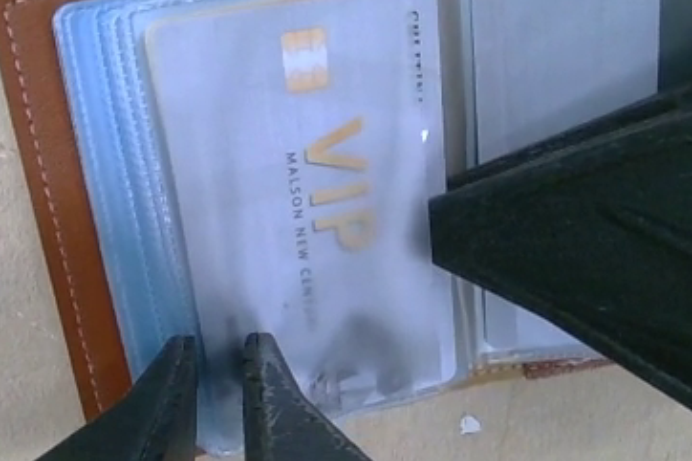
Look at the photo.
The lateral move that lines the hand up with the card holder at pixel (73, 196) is 29 millimetres to the left.
